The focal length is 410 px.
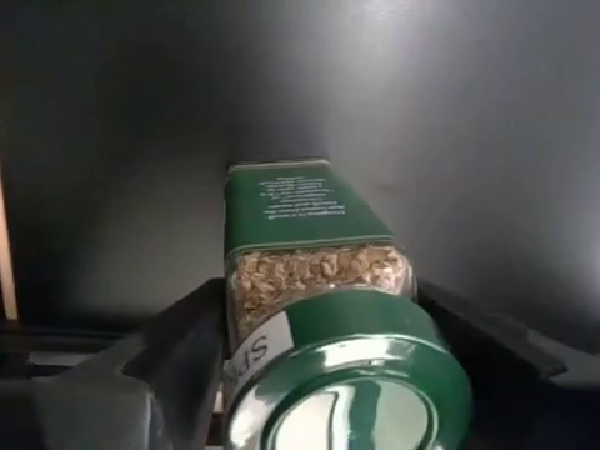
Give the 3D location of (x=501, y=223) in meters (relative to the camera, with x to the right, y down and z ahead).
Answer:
(0.093, -0.001, 0.191)

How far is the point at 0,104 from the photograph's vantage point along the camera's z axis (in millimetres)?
134

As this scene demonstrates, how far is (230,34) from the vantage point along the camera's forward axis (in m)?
0.14

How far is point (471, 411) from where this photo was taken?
75 millimetres

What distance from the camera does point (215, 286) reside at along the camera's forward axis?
0.10m

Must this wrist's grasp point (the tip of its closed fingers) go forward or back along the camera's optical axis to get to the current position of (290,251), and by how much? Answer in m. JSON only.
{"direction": "back", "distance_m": 0.021}

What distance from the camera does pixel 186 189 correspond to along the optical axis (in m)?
0.16

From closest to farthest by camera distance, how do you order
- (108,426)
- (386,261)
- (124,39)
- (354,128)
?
(108,426) → (386,261) → (124,39) → (354,128)

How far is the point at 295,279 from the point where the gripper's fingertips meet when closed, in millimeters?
27

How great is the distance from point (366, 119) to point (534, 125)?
7.3cm

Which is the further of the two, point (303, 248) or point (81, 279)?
point (81, 279)

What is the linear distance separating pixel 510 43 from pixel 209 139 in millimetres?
119

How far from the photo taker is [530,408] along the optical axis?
0.212 feet

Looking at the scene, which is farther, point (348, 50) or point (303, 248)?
point (348, 50)

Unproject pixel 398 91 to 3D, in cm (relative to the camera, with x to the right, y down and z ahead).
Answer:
(3.7, -5.1, 15.6)

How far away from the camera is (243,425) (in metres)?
0.07

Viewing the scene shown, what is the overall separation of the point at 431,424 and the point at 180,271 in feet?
0.42

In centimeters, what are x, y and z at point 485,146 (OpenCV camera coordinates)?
(7.7, -3.3, 17.3)

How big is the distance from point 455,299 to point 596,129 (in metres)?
0.14

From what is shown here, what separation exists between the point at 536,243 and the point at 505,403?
0.500 feet

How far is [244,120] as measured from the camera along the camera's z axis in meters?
0.15

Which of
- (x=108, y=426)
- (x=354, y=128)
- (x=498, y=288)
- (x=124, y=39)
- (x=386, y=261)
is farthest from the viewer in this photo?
(x=498, y=288)

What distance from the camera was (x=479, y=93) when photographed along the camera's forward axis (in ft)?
0.53

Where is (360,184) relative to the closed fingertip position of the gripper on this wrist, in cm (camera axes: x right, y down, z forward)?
(2.0, -3.6, 6.1)

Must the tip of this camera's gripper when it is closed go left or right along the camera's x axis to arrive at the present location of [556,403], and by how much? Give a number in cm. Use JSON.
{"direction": "right", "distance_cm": 3.2}

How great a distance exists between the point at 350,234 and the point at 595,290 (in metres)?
0.19

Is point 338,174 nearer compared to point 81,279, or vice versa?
point 338,174
